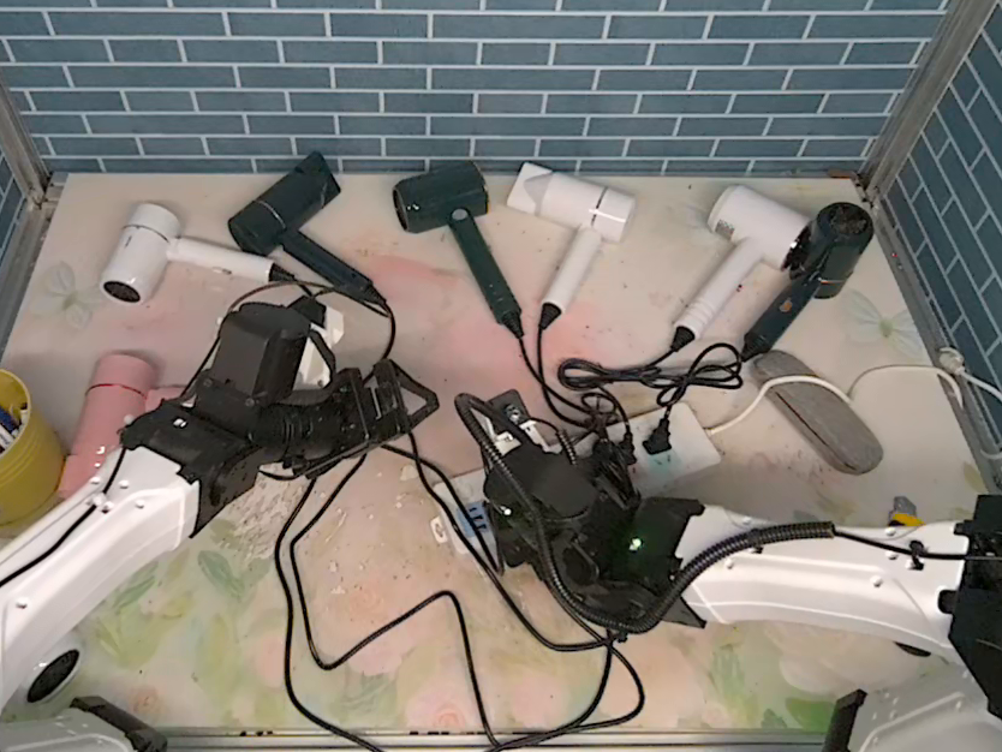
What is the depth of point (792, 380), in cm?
98.2
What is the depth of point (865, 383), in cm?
102.7
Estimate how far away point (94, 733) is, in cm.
62.8
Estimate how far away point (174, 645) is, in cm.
84.4
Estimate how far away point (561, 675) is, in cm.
82.6
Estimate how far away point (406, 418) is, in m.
0.732
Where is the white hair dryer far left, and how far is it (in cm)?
(144, 244), 109.3 cm
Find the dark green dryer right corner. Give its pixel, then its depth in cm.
(821, 258), 106.8 cm
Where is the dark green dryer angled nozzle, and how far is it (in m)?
(274, 221), 1.114 m
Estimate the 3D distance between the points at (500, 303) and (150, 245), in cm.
43.6
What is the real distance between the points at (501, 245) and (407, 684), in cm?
54.3
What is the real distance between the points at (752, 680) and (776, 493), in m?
0.201
